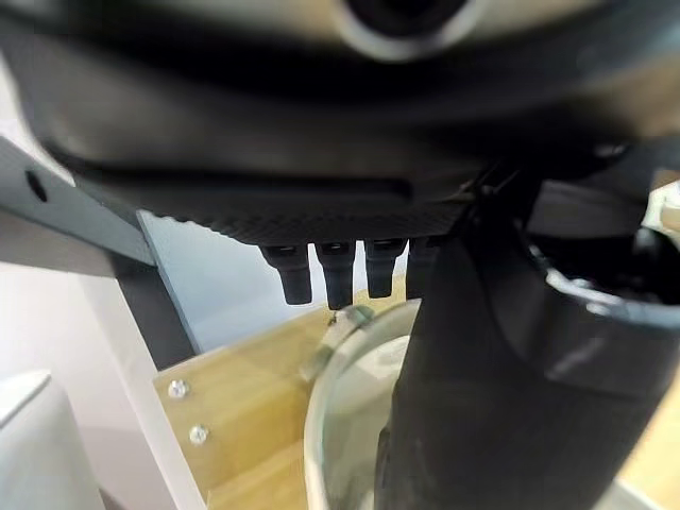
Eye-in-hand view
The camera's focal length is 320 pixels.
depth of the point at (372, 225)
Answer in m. Around 0.079 m
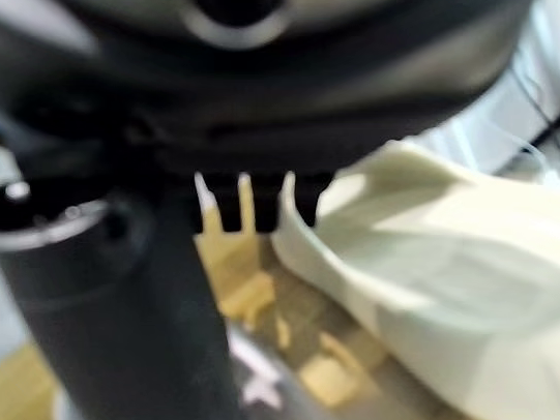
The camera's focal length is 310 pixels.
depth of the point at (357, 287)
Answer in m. Around 0.137 m
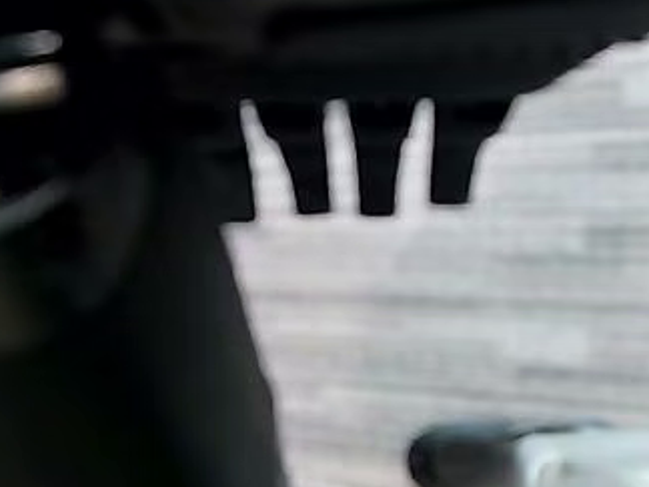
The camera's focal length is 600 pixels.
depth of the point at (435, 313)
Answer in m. Around 0.596 m
